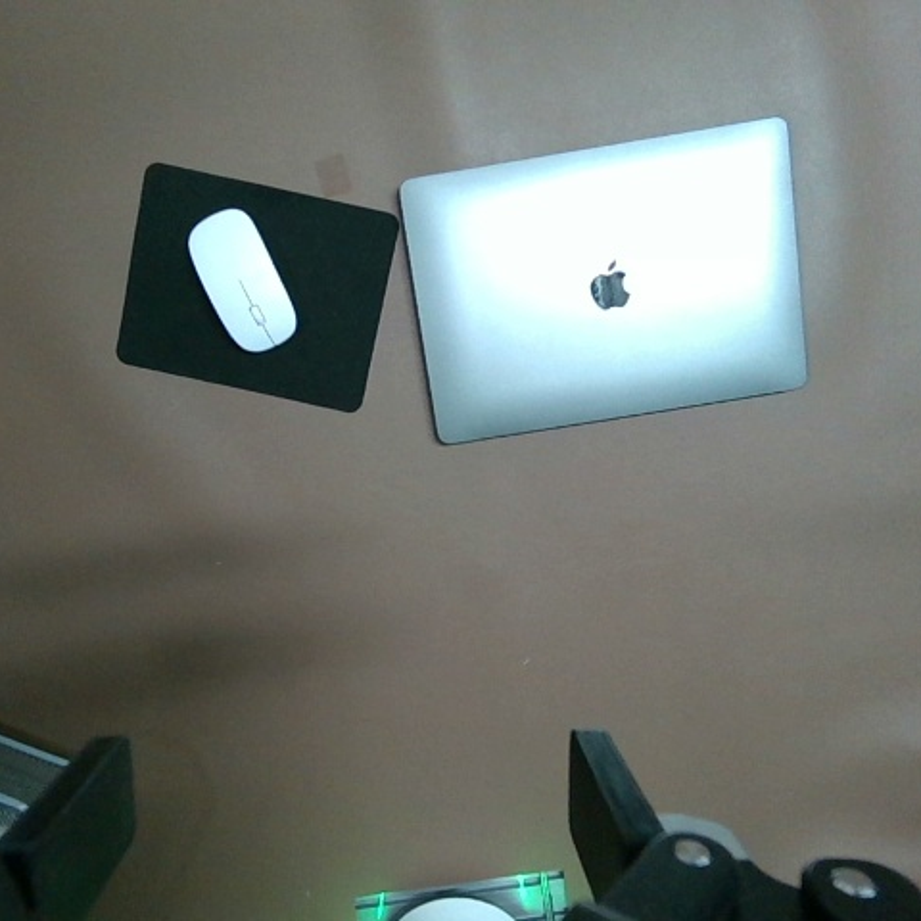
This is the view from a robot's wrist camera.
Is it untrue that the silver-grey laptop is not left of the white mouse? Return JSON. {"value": "no"}
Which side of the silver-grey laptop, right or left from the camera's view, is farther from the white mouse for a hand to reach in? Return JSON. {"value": "right"}
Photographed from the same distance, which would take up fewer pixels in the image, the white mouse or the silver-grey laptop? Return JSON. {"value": "the white mouse"}
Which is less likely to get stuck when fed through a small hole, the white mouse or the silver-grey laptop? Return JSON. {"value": "the white mouse"}
